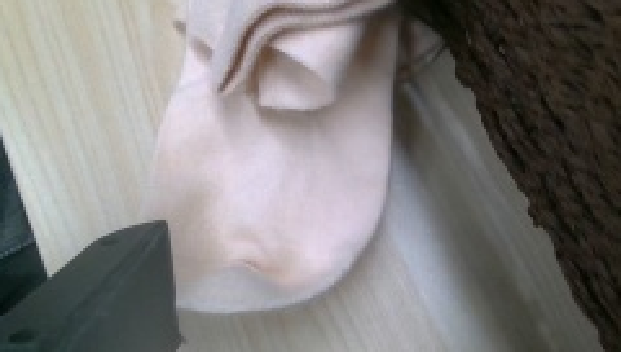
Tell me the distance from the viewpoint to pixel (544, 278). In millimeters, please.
Around 168 mm

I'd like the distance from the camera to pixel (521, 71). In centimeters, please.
Around 14.4 cm

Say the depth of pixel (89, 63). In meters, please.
Around 0.217 m

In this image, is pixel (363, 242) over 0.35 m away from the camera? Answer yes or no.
No

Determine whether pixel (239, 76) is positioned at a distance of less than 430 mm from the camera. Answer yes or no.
Yes

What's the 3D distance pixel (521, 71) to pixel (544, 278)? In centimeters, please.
Around 6.6 cm

